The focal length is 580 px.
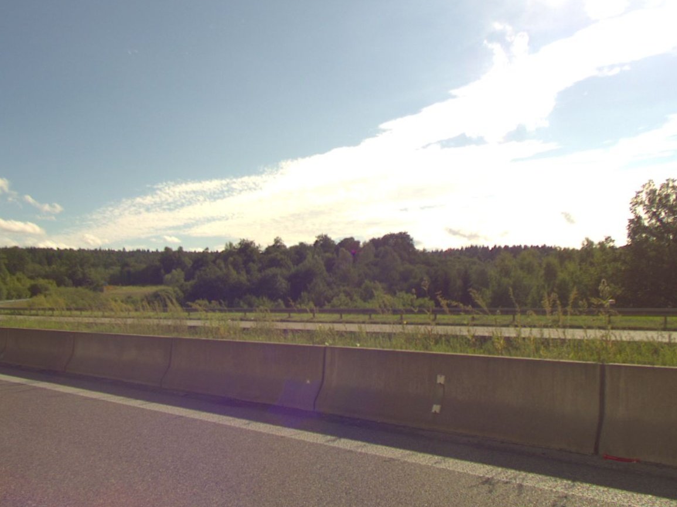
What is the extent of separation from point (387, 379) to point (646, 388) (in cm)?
279

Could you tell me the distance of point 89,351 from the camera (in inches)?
455

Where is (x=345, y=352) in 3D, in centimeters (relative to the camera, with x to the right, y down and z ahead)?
(8, 126, 756)

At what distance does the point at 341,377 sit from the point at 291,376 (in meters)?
0.92

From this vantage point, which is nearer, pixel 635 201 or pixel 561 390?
pixel 561 390

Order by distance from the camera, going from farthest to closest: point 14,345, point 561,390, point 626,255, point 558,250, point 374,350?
point 558,250 > point 626,255 > point 14,345 > point 374,350 > point 561,390

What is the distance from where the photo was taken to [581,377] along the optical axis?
5.77 meters

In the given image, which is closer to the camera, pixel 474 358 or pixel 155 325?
pixel 474 358

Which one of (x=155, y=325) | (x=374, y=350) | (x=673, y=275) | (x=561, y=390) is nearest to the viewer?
(x=561, y=390)

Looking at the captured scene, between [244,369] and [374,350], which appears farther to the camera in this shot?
[244,369]

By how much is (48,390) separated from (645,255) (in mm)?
60817

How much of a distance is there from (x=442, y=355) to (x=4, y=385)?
803 cm

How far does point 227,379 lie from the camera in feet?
29.2

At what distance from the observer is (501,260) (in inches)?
3165

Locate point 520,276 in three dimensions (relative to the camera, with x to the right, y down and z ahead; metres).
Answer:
(22.88, 2.89, 75.06)

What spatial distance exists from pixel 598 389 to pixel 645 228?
60524mm

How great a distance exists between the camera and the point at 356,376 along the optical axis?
24.4 feet

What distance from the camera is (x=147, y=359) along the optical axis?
10.3 m

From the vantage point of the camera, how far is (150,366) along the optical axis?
10.2 metres

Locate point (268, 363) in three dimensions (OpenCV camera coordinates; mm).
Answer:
(-1033, 1565, 8416)

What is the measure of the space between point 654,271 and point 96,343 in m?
56.0

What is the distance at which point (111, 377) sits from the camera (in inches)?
421

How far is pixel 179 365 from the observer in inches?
381
